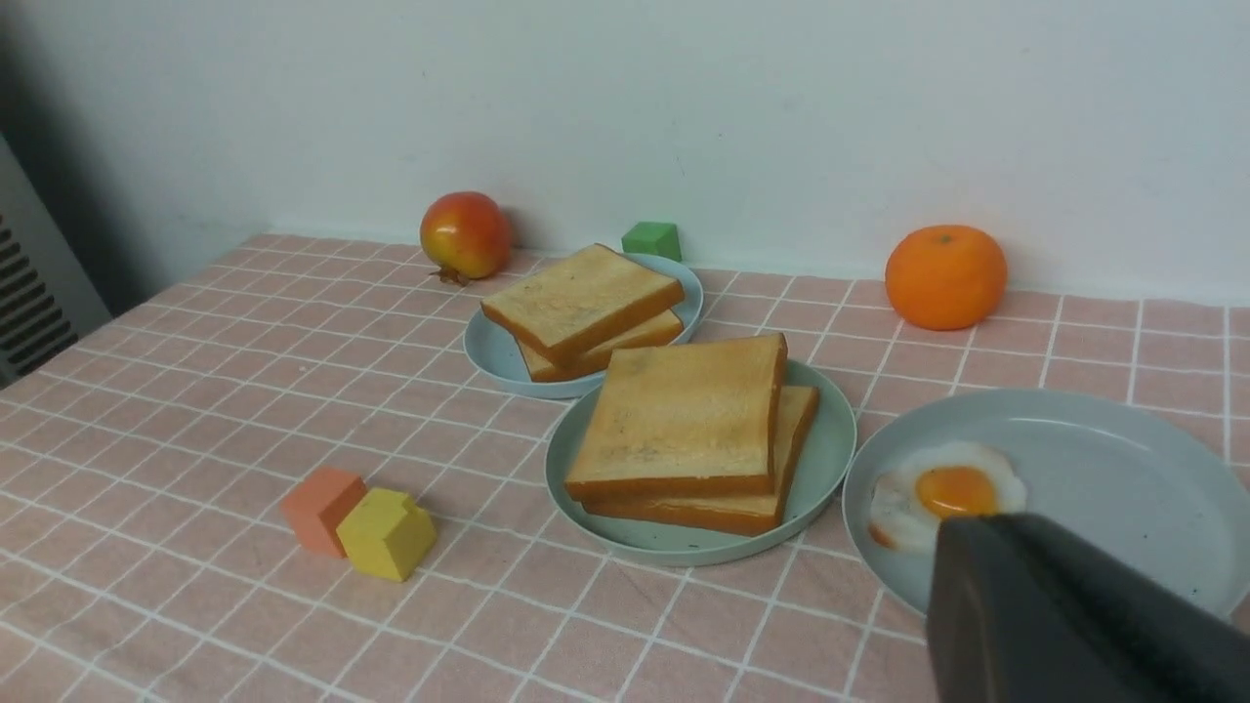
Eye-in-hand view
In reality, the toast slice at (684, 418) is 11.2cm wide.
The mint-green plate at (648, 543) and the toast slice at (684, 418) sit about 7.3cm from each other.
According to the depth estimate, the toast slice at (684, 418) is 50.4cm from the camera.
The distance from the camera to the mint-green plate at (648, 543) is 48.7cm.
